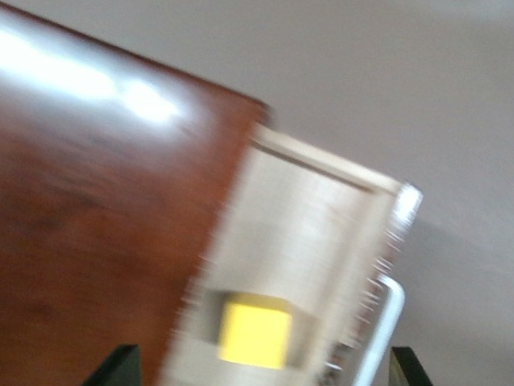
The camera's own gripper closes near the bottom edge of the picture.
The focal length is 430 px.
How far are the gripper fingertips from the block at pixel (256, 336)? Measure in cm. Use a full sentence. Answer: The distance separating the block at pixel (256, 336) from the fingertips is 20.1 cm.
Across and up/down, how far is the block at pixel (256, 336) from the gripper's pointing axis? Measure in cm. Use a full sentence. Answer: In the end effector's frame, pointing the fingers straight at the block at pixel (256, 336) calls for a shift of 1.9 cm left and 6.3 cm down.
